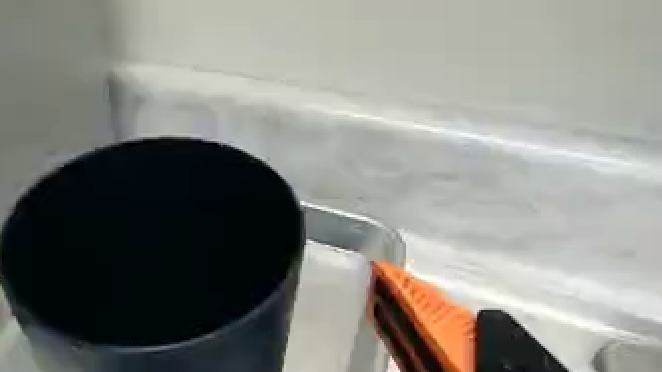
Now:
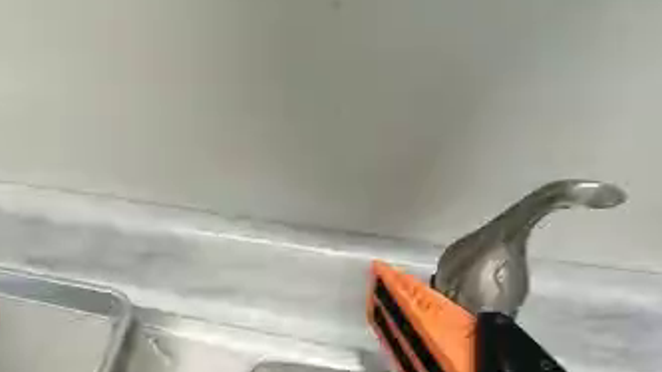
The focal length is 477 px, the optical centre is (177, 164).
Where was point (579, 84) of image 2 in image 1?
out of view
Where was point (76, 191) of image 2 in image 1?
[329, 89]
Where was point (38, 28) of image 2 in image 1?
out of view
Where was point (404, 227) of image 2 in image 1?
out of view
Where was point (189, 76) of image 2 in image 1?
out of view
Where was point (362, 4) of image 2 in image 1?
out of view
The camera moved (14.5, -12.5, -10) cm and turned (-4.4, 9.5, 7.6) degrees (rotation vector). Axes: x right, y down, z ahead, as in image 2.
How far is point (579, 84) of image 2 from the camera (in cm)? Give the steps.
Same point in image 1: out of view, so can't triangulate
Depth ≈ 29.8 cm
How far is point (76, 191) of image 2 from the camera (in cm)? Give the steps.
Same point in image 1: (329, 89)
Lens distortion: small
With the camera's turn undone = (329, 89) rotated by (4.4, -9.5, -7.6) degrees = (234, 40)
Disparity in x = 234 − 76 = 158 px
Pixels from centre = 234 − 177 = 57 px
Depth = (focal length × move right − pixels from centre × move ahead) ÷ disparity = (477 × 14.5 − 57 × (-10)) ÷ 158 = (6916.5 − (-570)) ÷ 158 = 7486.5 ÷ 158 = 47.4 cm
